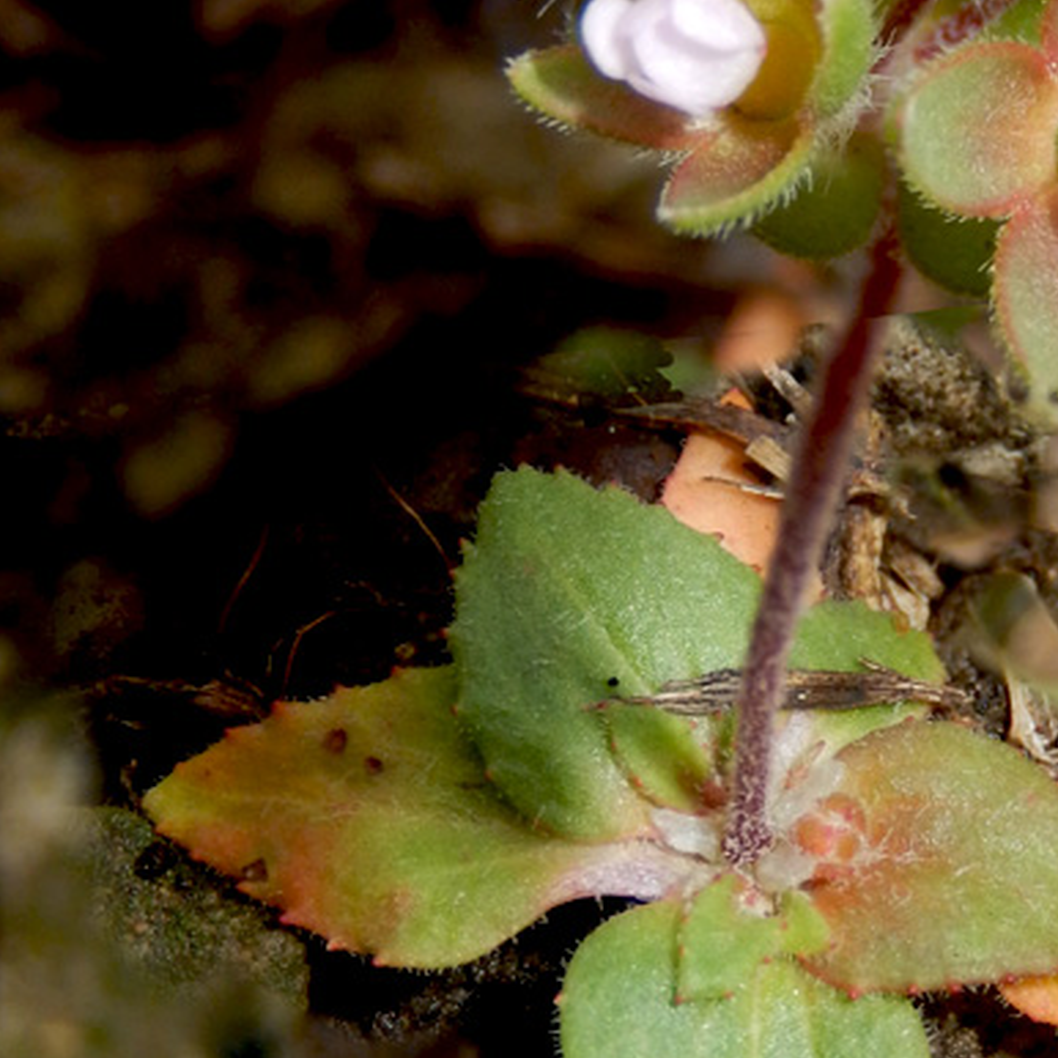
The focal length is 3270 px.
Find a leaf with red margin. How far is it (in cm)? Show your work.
Pixel: (390, 829)
Edge pixels: (165, 779), (697, 872)
Size in the image = sqrt((697 - 165)^2 + (872 - 779)^2) = 540 px
True size: about 1.2 cm
Depth = focal length * true size / size in the image = 3270 * 1.2 / 540 = 7.3 cm
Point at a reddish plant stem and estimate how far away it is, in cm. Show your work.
Pixel: (804, 544)
Edge pixels: (727, 862), (886, 226)
Size in the image = sqrt((886 - 727)^2 + (862 - 226)^2) = 656 px
True size: about 1.4 cm
Depth = focal length * true size / size in the image = 3270 * 1.4 / 656 = 7.0 cm
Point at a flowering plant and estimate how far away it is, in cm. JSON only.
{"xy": [840, 132], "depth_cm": 6.9}
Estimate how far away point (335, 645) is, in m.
0.076
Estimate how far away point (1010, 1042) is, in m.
0.073
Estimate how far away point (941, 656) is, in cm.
7.6
